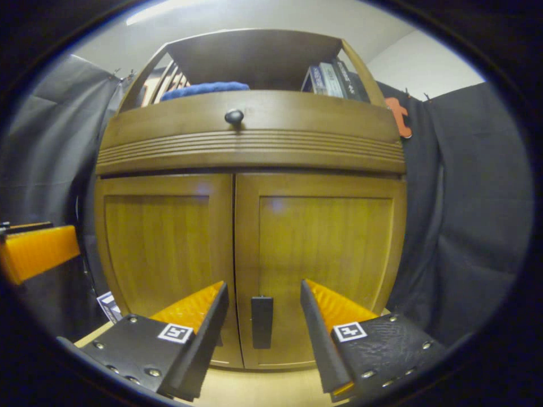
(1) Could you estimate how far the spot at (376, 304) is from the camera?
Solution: 9.4 in
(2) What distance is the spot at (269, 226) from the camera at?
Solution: 8.8 in
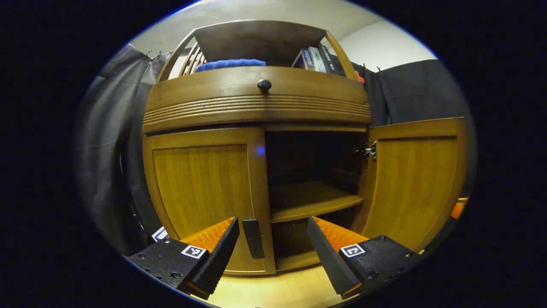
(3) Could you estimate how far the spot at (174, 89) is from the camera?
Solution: 7.8 in
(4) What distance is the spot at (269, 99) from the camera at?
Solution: 9.1 in
